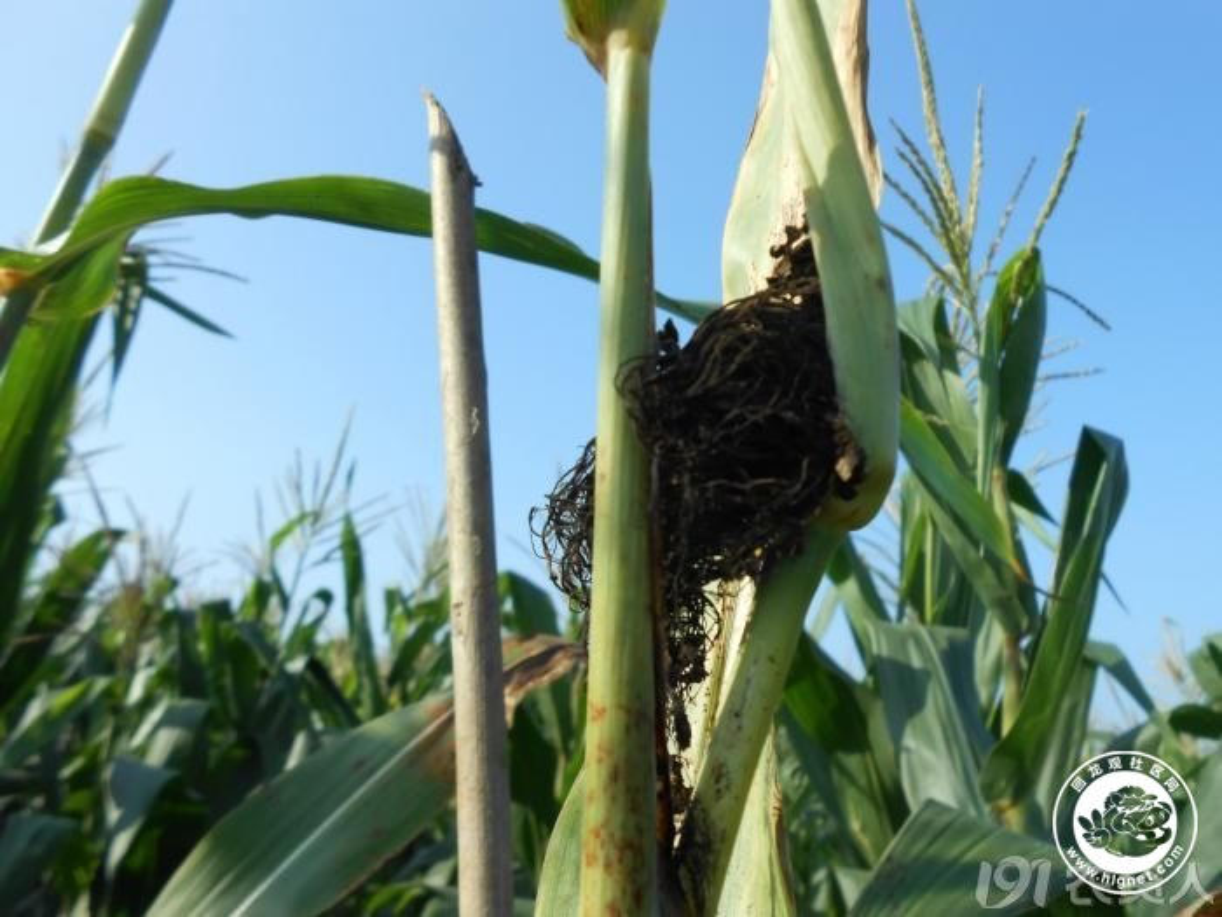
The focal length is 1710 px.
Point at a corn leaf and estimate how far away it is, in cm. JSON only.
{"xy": [1062, 620], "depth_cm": 144.4}
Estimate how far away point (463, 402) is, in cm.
83.4
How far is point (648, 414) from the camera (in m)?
0.834
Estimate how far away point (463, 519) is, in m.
0.826
